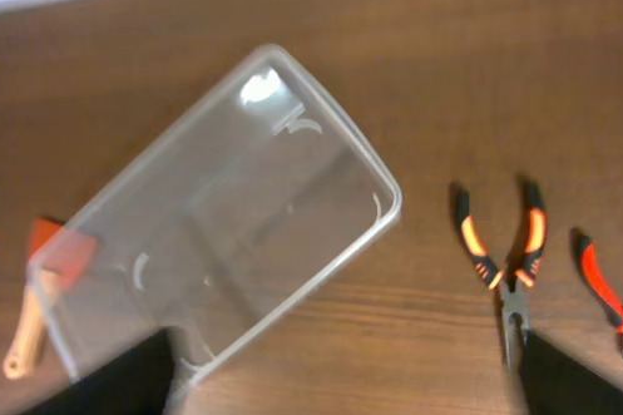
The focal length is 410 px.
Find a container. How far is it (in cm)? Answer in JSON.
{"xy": [256, 196], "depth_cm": 43.9}
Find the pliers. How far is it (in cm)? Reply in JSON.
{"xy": [515, 317], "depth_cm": 35.5}
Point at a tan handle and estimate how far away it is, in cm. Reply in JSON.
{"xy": [25, 349], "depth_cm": 46.8}
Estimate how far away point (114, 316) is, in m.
0.46
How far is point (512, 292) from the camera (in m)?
0.35
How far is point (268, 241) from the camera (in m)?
0.43
